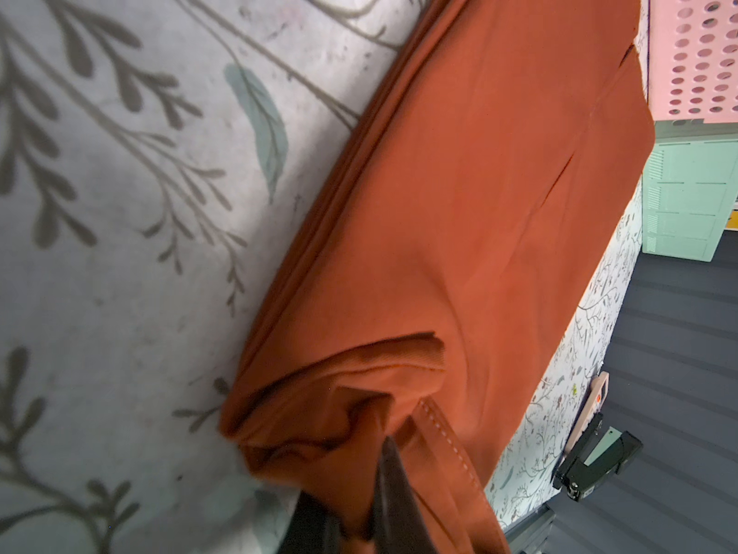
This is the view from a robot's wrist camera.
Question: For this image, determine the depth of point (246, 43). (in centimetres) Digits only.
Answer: 6.3

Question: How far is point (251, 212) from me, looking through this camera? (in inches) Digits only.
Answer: 2.8

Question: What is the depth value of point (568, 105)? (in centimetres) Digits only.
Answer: 16.5

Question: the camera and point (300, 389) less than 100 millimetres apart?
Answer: Yep

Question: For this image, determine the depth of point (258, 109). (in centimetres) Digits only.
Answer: 6.8

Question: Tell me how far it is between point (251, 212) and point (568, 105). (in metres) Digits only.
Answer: 0.173

